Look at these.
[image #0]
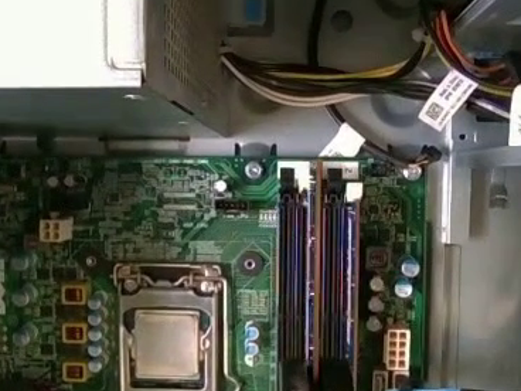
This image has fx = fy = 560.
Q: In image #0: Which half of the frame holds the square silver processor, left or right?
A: left
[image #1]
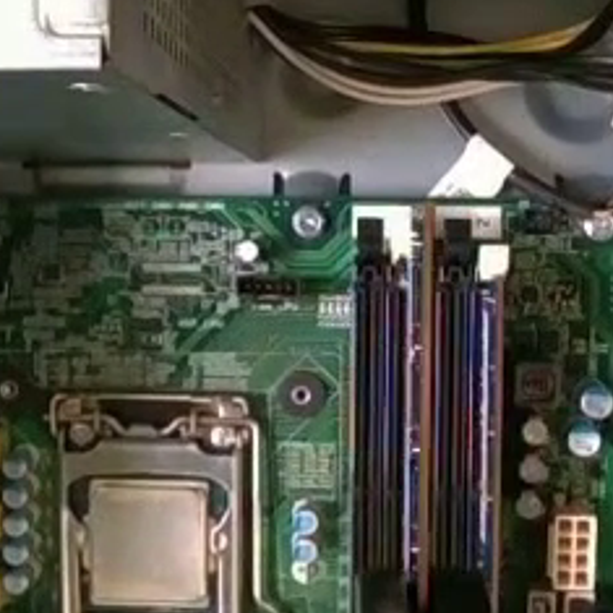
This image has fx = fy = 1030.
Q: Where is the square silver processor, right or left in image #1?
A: left
